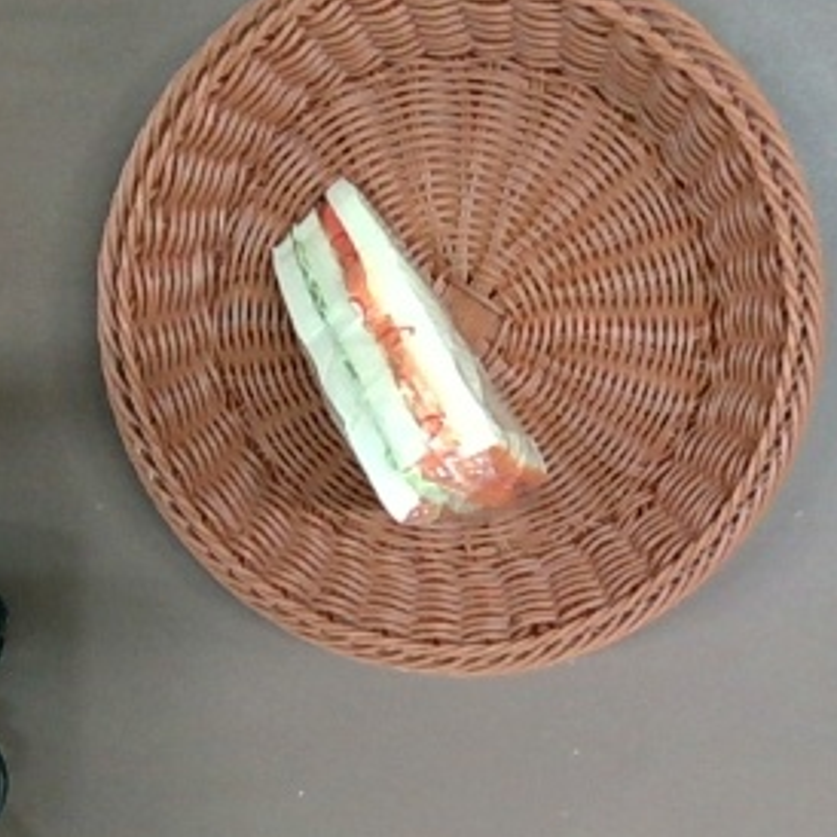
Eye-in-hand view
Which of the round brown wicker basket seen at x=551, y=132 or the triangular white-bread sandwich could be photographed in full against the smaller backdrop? the triangular white-bread sandwich
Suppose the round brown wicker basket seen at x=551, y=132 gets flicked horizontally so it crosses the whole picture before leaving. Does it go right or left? left
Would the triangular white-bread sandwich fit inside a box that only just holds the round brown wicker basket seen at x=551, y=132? yes
